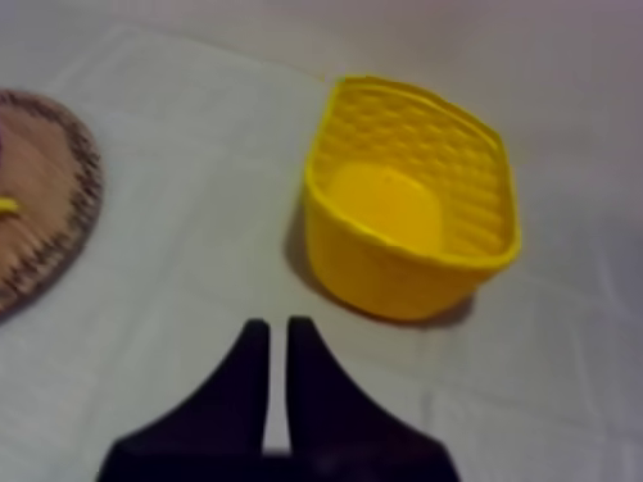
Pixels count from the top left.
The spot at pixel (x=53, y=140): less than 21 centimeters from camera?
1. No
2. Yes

1. No

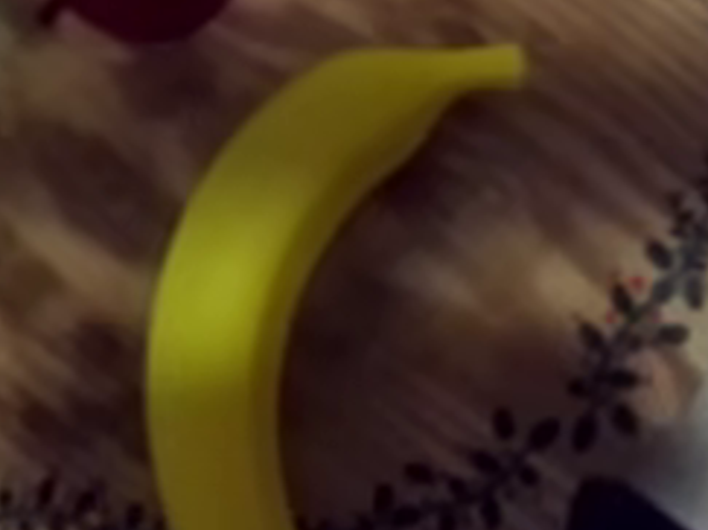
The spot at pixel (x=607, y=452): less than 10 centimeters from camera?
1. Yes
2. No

2. No

